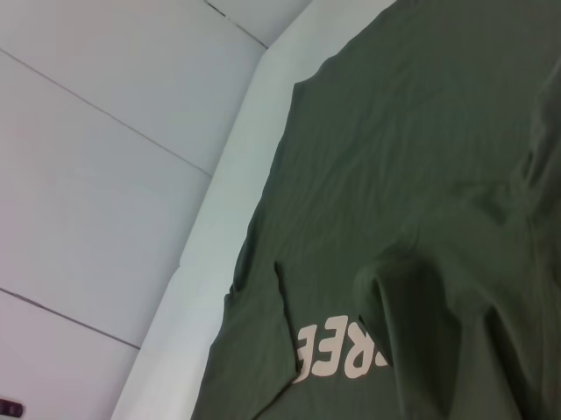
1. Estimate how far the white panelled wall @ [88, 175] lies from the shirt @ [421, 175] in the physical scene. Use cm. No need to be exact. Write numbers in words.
Seventy-three centimetres
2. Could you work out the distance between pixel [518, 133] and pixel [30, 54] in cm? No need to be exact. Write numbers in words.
Ninety-three centimetres
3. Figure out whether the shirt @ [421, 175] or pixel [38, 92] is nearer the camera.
The shirt @ [421, 175]
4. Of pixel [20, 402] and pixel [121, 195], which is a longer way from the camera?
Pixel [121, 195]
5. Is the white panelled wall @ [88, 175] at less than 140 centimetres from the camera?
Yes
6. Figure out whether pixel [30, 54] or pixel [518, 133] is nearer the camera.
Pixel [518, 133]
